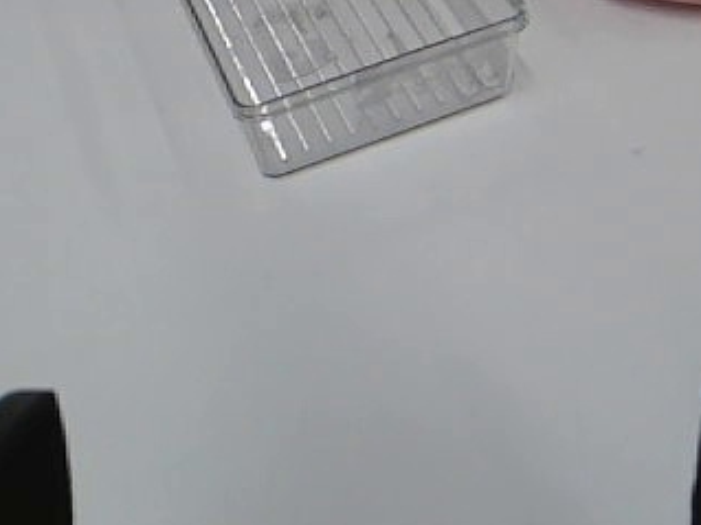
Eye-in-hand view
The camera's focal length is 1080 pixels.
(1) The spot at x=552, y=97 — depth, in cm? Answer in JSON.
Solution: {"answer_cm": 48.9}
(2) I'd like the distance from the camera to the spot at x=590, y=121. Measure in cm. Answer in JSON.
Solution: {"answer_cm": 47.8}
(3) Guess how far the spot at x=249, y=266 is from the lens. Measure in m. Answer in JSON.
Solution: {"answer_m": 0.448}
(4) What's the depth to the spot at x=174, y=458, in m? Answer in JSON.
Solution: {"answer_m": 0.400}
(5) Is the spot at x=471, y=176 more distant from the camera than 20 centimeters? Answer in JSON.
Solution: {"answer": true}
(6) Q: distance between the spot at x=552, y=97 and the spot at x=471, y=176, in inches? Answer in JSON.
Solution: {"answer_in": 2.4}
